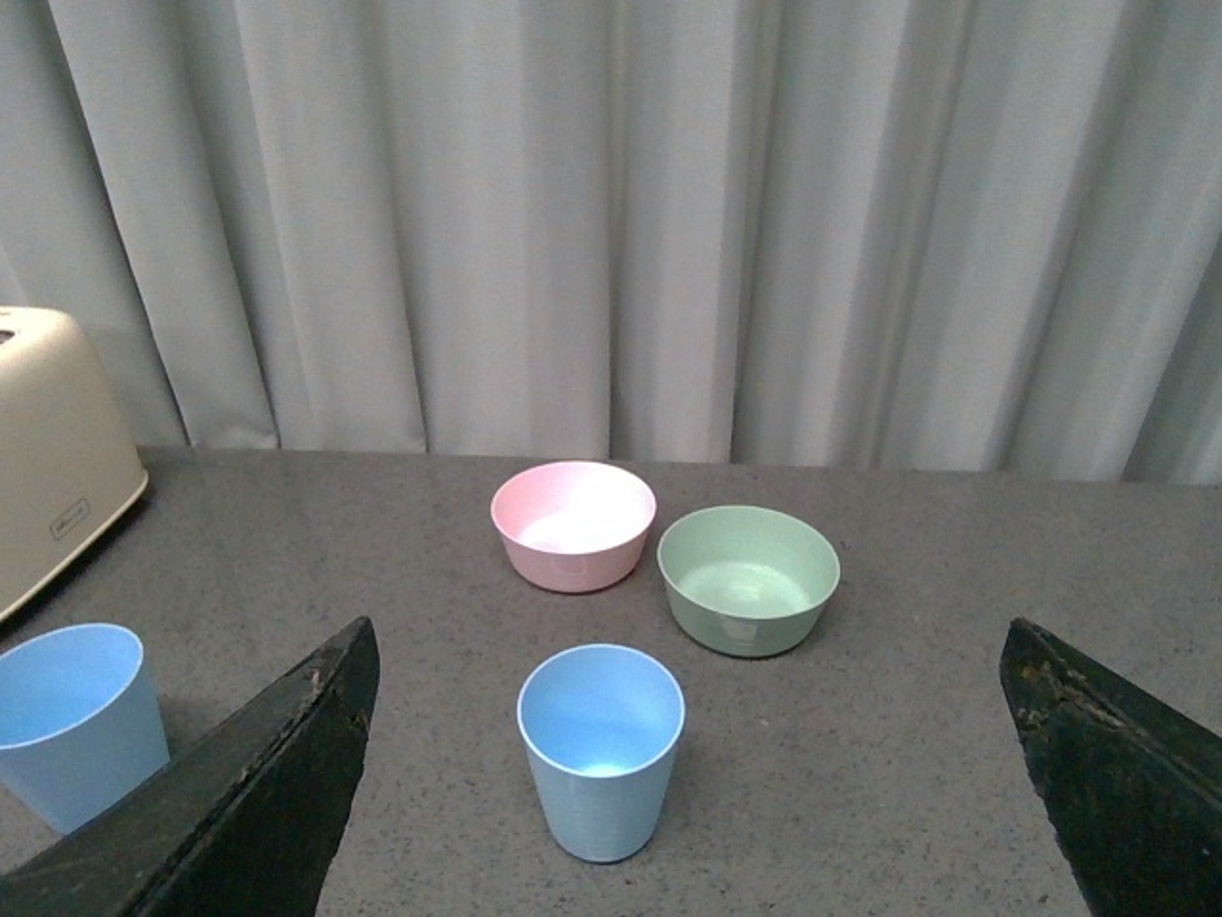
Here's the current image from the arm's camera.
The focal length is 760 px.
> If the camera were level and pointing due south, would the toaster be toward the west or east?
A) west
B) east
B) east
> In image pixels, stepping by dx = x of the cup minus x of the toaster moves you which way, right or left?
A) right
B) left
A) right
